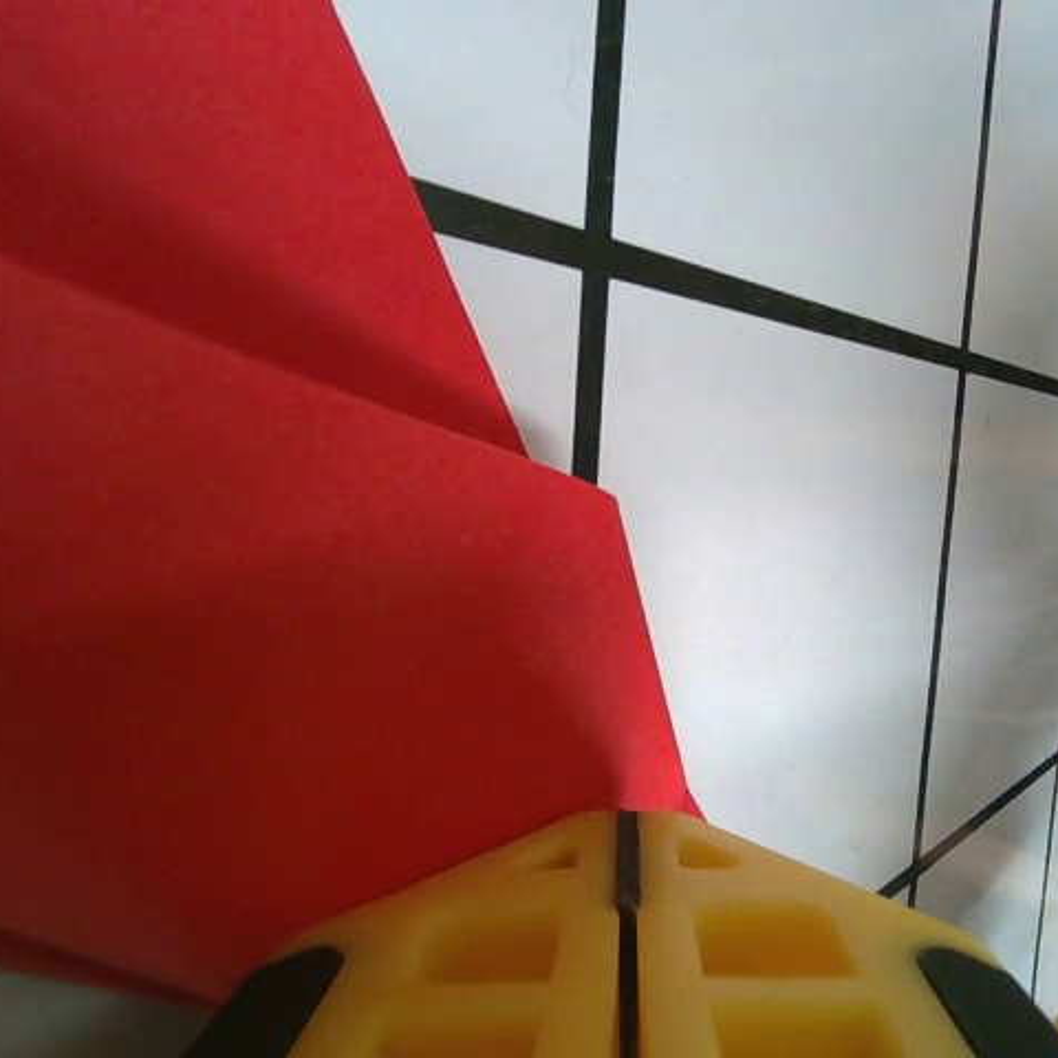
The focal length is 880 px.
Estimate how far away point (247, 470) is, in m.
0.063
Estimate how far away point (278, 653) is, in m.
0.067
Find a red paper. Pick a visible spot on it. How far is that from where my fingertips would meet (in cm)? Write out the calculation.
Where the fingertips would meet: pixel (628, 851), depth: about 9.4 cm
Red paper: pixel (274, 644), depth: about 6.7 cm
Ahead = object depth - fingertip depth = 6.7 - 9.4 = -2.7 cm
Right of the fingertips: about -2.8 cm
Down from the fingertips: about -2.6 cm
Total distance = sqrt(ahead^2 + right^2 + down^2) = sqrt((-2.7)^2 + (-2.8)^2 + (-2.6)^2) = 4.7 cm
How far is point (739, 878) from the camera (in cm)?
7.4
